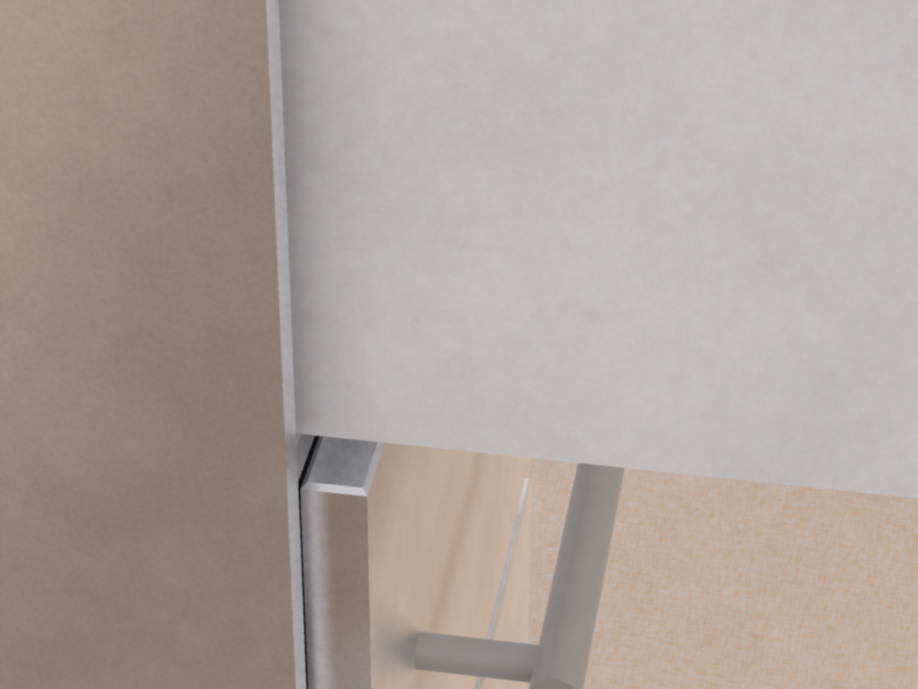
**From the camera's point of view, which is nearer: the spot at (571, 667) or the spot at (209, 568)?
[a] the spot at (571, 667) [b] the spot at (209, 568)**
b

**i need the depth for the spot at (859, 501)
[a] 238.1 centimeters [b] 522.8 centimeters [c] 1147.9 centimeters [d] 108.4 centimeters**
a

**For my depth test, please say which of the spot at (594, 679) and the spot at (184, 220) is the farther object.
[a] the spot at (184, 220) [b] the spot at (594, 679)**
b

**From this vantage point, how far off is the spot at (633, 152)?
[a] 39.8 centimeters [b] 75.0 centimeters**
a

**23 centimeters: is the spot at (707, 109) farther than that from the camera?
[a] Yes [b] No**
a

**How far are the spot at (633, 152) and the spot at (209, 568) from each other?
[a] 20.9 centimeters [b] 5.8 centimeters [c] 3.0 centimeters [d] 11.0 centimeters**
d

